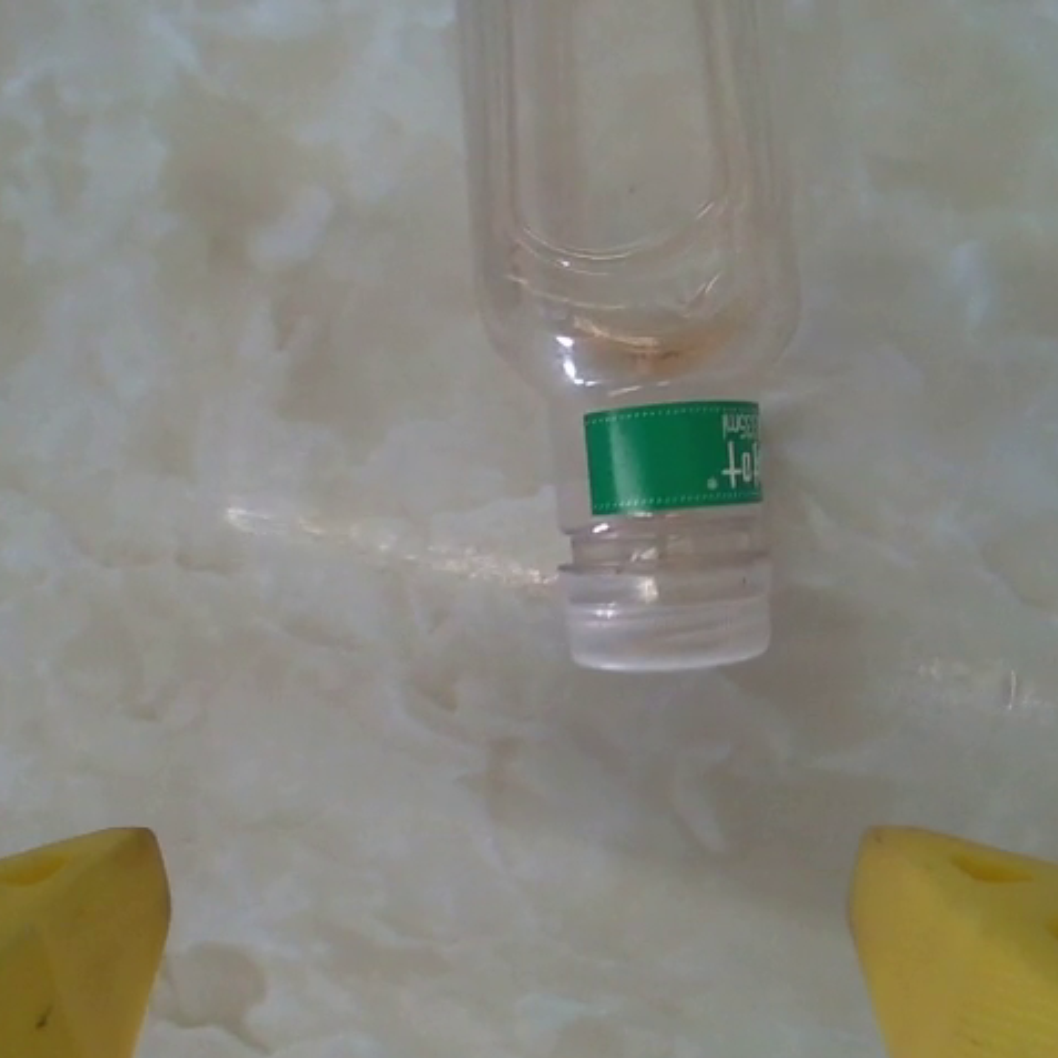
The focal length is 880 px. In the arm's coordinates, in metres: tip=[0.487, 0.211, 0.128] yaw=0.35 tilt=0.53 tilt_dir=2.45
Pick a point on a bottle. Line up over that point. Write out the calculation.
Bottle: pixel (628, 198)
Where the gripper would land: (646, 694)
Gap right in the picture ≈ -0.002 m
Gap up in the picture ≈ 0.114 m
Picture right, in the arm's axes = (cos(yaw), sin(yaw)) = (cos(0.35), sin(0.35)) = (0.939, 0.343)
Picture up, in the arm's axes = (-sin(yaw), cos(yaw)) = (-0.343, 0.939)
Move = gap right · picture right + gap up · picture up = -0.002 · (0.939, 0.343) + 0.114 · (-0.343, 0.939) = (-0.041, 0.106) m
Target = tip + move = (0.487, 0.211) + (-0.041, 0.106) = (0.446, 0.317) m
Distance to move = √((-0.041)² + 0.106²) = 0.114 m
Lined up already (within 0.02 m)? 0.114 ≥ 0.02, so no
